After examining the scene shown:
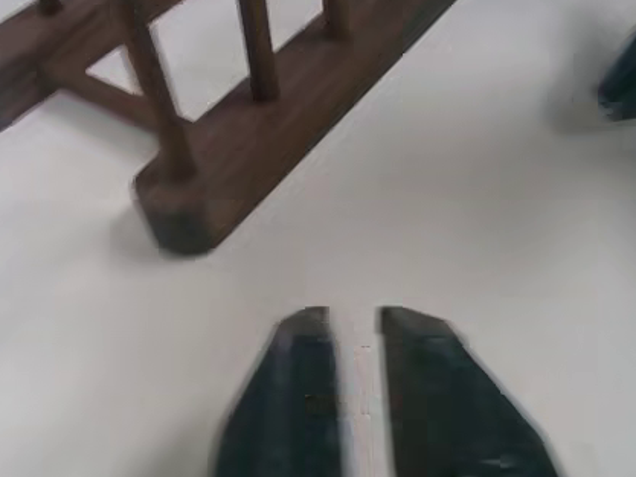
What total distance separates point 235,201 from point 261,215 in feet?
0.03

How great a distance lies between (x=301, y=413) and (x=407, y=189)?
113 mm

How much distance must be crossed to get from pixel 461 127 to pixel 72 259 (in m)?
0.12

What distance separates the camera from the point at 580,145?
0.18 m

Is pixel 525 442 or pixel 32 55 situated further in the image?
pixel 32 55

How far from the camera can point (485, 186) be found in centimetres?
17.5

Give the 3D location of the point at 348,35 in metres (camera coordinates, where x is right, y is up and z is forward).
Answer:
(0.010, 0.065, 0.196)

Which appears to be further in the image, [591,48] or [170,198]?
[591,48]

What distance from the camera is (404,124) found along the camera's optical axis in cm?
19.3

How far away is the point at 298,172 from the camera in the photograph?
183mm

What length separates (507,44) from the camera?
8.49 inches

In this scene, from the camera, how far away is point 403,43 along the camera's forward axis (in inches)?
8.31

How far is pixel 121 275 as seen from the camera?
0.16 m

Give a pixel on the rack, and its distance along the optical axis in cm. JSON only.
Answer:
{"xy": [215, 136], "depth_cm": 17.0}

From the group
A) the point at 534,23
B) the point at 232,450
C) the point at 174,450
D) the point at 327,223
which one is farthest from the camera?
the point at 534,23

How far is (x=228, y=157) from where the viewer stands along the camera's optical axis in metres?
0.17

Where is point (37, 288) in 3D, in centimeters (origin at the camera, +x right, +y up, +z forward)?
(-7.7, -1.4, 16.1)

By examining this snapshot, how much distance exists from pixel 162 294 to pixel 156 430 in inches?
1.49
